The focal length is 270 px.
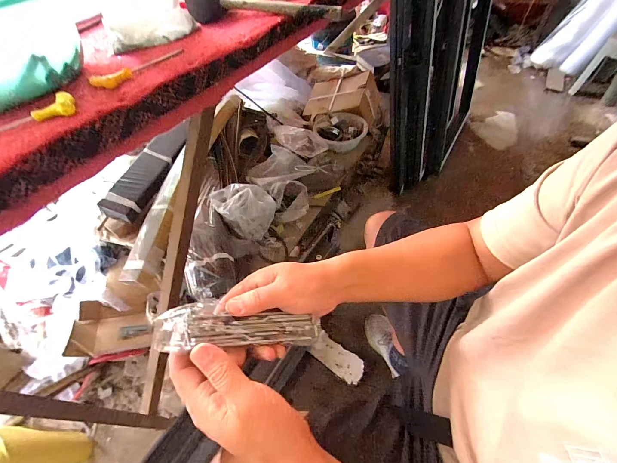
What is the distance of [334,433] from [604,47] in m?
2.857

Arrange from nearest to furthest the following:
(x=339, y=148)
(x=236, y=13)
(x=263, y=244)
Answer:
1. (x=236, y=13)
2. (x=263, y=244)
3. (x=339, y=148)

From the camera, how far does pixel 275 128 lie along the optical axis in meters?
1.256

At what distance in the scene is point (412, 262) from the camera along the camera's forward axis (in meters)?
0.387

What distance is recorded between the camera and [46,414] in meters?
0.436

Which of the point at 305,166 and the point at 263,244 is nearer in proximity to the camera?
the point at 263,244

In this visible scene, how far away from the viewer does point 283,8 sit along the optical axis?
21.02 inches

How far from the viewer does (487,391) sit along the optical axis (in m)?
0.316

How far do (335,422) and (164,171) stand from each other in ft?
3.483

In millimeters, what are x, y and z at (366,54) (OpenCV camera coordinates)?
(387, -1175, 1804)

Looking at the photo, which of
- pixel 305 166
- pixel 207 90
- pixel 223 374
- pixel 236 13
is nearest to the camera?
pixel 223 374

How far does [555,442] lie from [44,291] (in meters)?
1.398

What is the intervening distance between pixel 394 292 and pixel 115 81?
490 mm

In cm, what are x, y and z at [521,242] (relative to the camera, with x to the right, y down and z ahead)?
(24.5, 1.3, 31.4)

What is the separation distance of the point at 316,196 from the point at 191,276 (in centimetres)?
53.8

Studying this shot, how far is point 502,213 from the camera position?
36.2cm

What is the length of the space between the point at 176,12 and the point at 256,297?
19.54 inches

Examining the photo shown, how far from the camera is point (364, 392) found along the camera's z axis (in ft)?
2.756

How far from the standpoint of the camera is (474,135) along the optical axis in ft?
5.651

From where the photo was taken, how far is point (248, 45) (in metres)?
0.474

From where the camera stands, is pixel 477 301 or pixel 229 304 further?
pixel 477 301

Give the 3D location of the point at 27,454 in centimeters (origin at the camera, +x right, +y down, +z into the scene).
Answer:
(-70.4, 55.8, 68.3)
